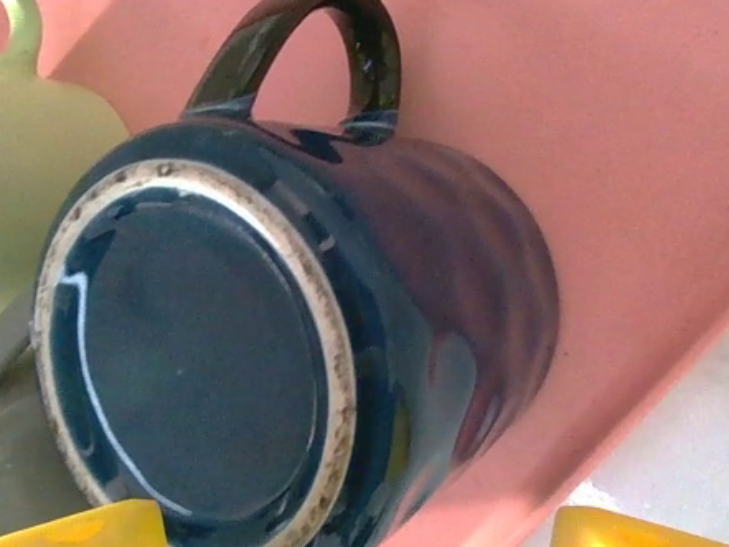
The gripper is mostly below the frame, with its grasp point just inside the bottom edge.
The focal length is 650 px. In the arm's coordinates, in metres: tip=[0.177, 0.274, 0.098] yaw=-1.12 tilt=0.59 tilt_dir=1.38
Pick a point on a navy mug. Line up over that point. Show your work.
Navy mug: pixel (294, 322)
Going straight down, the gripper lands at: (362, 532)
Gap right in the image ≈ -0.009 m
Gap up in the image ≈ 0.031 m
Image right, in the arm's axes = (cos(yaw), sin(yaw)) = (cos(-1.12), sin(-1.12)) = (0.436, -0.900)
Image up, in the arm's axes = (-sin(yaw), cos(yaw)) = (0.900, 0.436)
Move = gap right · image right + gap up · image up = -0.009 · (0.436, -0.900) + 0.031 · (0.900, 0.436) = (0.024, 0.022) m
Goal = tip + move = (0.177, 0.274) + (0.024, 0.022) = (0.201, 0.296) m
Distance to move = √(0.024² + 0.022²) = 0.033 m
Lined up before the move (within 0.02 m)? 0.033 ≥ 0.02, so no
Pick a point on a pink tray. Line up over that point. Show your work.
Pink tray: pixel (657, 56)
Going straight down, the gripper lands at: (362, 532)
Gap right in the image ≈ 0.031 m
Gap up in the image ≈ 0.082 m
Image right, in the arm's axes = (cos(yaw), sin(yaw)) = (cos(-1.12), sin(-1.12)) = (0.436, -0.900)
Image up, in the arm's axes = (-sin(yaw), cos(yaw)) = (0.900, 0.436)
Move = gap right · image right + gap up · image up = 0.031 · (0.436, -0.900) + 0.082 · (0.900, 0.436) = (0.087, 0.008) m
Goal = tip + move = (0.177, 0.274) + (0.087, 0.008) = (0.264, 0.282) m
Distance to move = √(0.087² + 0.008²) = 0.087 m
Lined up before the move (within 0.02 m)? 0.087 ≥ 0.02, so no
